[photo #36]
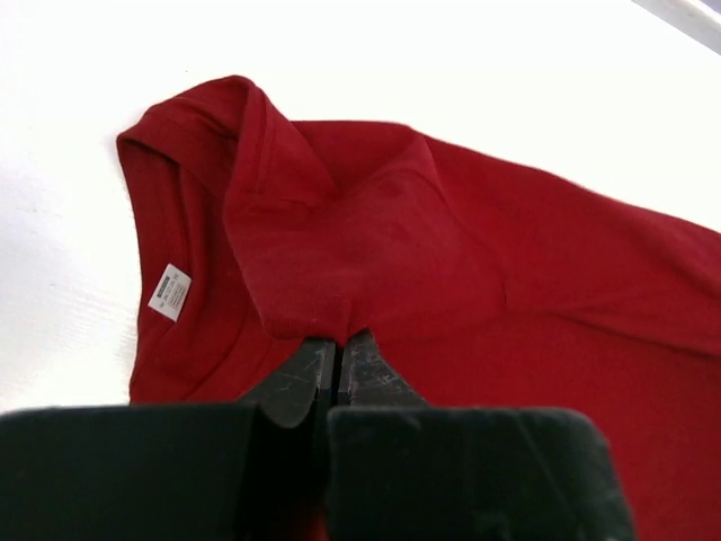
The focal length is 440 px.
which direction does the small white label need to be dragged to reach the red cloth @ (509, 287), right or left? right
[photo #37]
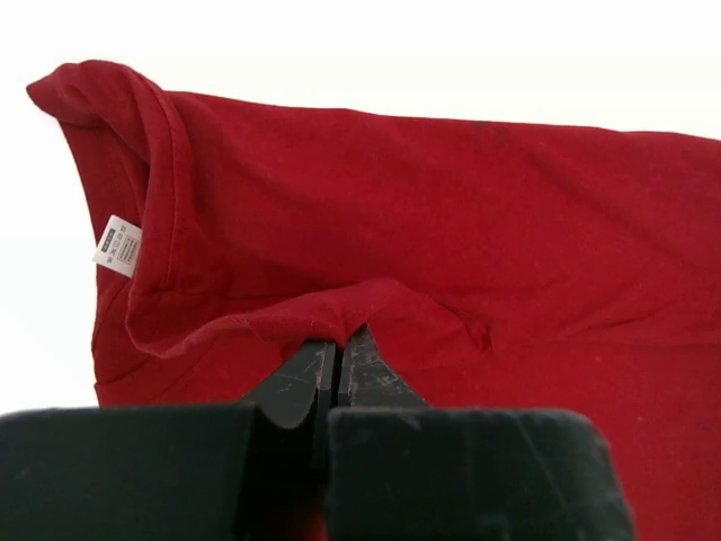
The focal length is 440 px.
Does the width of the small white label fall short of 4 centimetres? yep
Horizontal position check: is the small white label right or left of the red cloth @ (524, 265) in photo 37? left
